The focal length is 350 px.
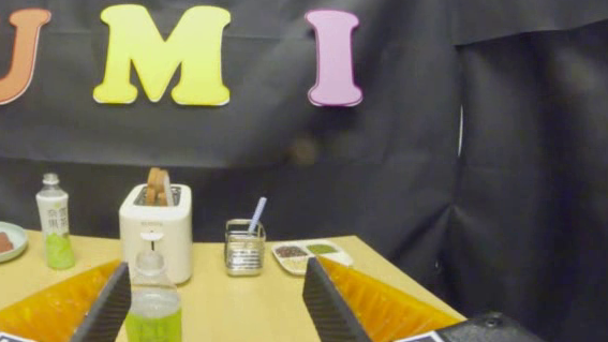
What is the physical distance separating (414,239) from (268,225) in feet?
1.635

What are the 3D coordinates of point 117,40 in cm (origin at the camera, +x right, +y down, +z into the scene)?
(-44.9, -36.7, 70.1)

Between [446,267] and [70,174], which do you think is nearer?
[70,174]

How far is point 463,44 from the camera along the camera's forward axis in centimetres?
95.1

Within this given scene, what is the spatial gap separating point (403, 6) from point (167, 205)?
0.926 m

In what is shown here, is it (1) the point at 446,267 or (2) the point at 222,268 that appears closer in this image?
(2) the point at 222,268

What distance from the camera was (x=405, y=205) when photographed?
104.0 cm

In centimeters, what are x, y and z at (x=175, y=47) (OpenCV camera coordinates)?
(-30.9, -34.8, 75.7)

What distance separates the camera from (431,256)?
110.2 cm

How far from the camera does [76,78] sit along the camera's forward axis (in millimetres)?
680

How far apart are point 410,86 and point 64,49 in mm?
966

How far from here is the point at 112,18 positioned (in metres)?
0.684

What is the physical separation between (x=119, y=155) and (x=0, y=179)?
0.357 meters

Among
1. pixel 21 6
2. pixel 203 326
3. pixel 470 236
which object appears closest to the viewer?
pixel 203 326

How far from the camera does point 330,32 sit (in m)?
0.874

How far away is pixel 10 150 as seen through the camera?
0.641m

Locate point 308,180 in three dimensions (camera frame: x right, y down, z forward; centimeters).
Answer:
(1.3, 3.0, 93.3)

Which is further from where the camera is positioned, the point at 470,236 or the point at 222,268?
the point at 470,236

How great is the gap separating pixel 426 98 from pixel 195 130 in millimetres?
680

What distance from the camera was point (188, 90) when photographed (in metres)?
0.787

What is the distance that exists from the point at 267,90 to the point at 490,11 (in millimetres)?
743

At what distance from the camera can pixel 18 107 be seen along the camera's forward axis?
632 millimetres

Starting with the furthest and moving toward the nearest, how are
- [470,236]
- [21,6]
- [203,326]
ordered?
[470,236] > [21,6] > [203,326]
